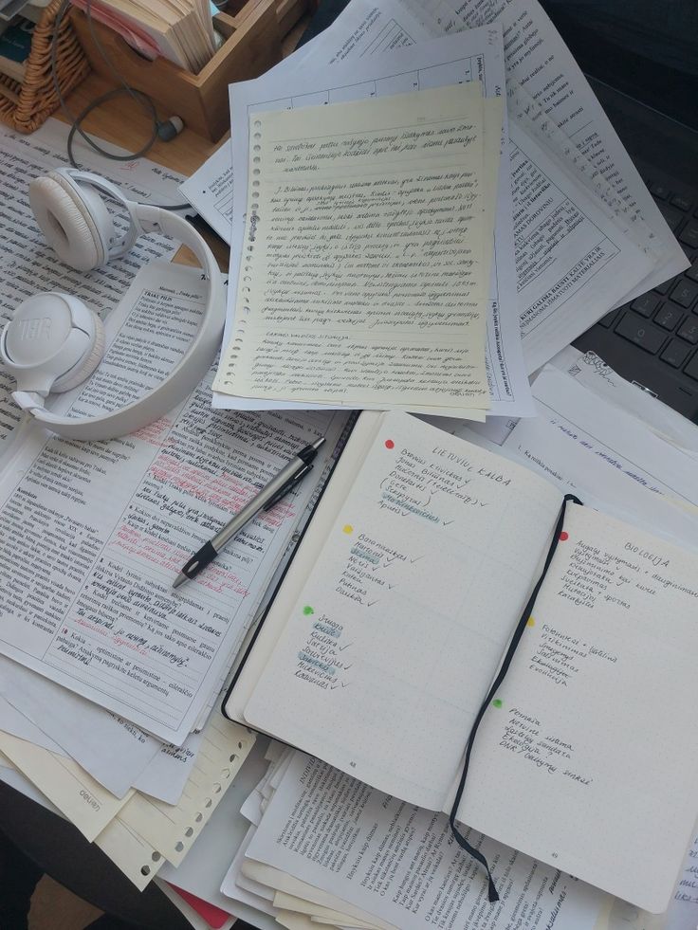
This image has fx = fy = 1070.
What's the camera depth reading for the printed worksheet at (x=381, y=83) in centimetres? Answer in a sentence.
From the lens, the printed worksheet at (x=381, y=83) is about 77.3 centimeters away.
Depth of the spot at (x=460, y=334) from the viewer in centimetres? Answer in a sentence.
In camera coordinates, the spot at (x=460, y=334) has a depth of 73.7 centimeters.
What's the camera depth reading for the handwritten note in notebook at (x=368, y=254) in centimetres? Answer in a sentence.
From the viewpoint of this photo, the handwritten note in notebook at (x=368, y=254) is 75.3 centimeters away.
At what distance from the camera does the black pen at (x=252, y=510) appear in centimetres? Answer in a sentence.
The black pen at (x=252, y=510) lies at roughly 71.9 centimeters from the camera.
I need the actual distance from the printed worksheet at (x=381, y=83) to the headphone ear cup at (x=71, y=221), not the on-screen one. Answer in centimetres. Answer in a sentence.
The direct distance between the printed worksheet at (x=381, y=83) and the headphone ear cup at (x=71, y=221) works out to 24.3 centimeters.
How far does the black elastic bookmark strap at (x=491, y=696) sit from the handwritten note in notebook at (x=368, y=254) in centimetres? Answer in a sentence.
Measured point to point, the handwritten note in notebook at (x=368, y=254) and the black elastic bookmark strap at (x=491, y=696) are 31.4 centimeters apart.
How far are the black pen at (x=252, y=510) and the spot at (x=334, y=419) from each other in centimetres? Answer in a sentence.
The black pen at (x=252, y=510) and the spot at (x=334, y=419) are 9.0 centimeters apart.
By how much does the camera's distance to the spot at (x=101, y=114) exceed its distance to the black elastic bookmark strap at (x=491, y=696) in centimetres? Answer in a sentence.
Compared with the black elastic bookmark strap at (x=491, y=696), the spot at (x=101, y=114) is farther from the lens by 15.0 centimeters.
